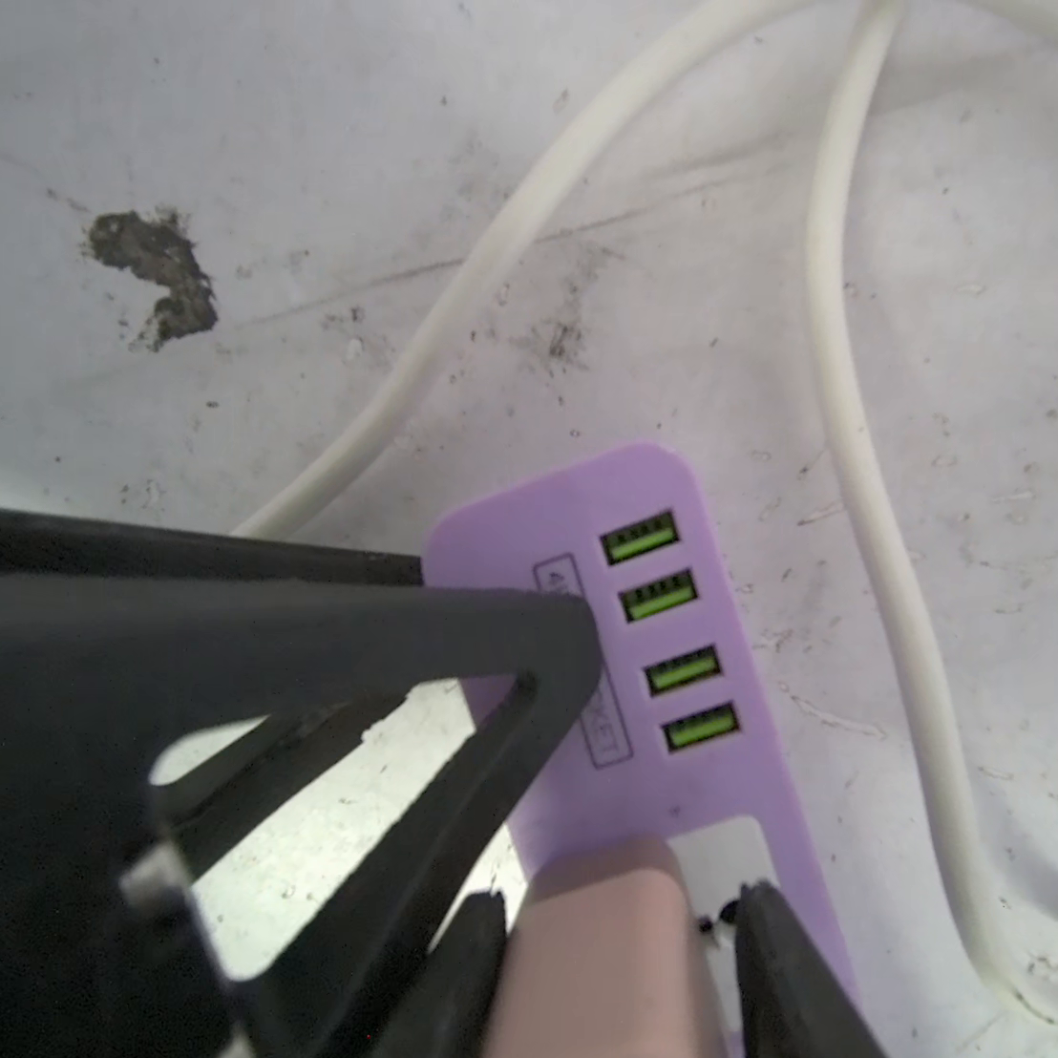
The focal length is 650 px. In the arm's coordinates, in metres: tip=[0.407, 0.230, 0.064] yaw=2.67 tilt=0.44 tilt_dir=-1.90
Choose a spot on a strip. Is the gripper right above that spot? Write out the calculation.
Strip: at (663, 784)
Where the gripper would land: (607, 923)
Error right in the picture ~ 0.008 m
Error up in the picture ~ 0.014 m
Picture right, in the arm's axes = (cos(yaw), sin(yaw)) = (cos(2.67), sin(2.67)) = (-0.891, 0.454)
Picture up, in the arm's axes = (-sin(yaw), cos(yaw)) = (-0.454, -0.891)
Move = error right * picture right + error up * picture up = 0.008 * (-0.891, 0.454) + 0.014 * (-0.454, -0.891) = (-0.013, -0.009) m
New position = tip + move = (0.407, 0.230) + (-0.013, -0.009) = (0.394, 0.221) m
Length of the move = sqrt((-0.013)**2 + (-0.009)**2) = 0.016 m
Lined up (within 0.02 m)? 0.016 < 0.02, so yes
